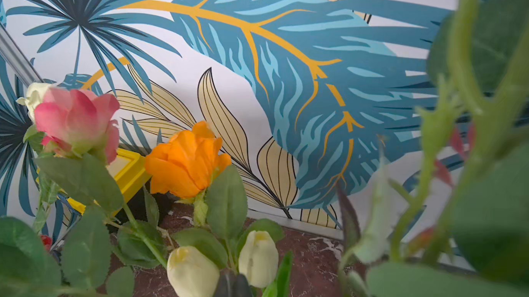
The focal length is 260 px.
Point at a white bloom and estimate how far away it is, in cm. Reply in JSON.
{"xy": [258, 255], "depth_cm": 19.6}
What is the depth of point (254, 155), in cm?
53.9
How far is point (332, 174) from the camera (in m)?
0.476
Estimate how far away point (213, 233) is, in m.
0.220
